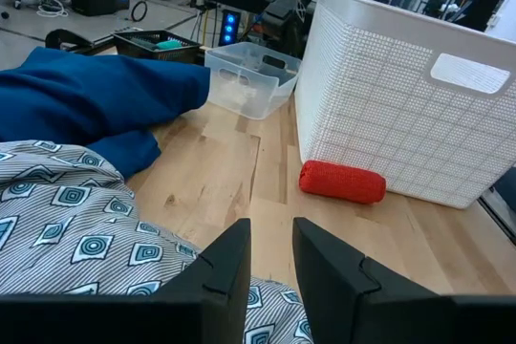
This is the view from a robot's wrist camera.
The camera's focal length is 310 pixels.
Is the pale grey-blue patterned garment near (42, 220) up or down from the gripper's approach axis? Down.
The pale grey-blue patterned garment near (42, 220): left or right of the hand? Left.
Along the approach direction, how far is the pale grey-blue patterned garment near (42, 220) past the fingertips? 52 mm.
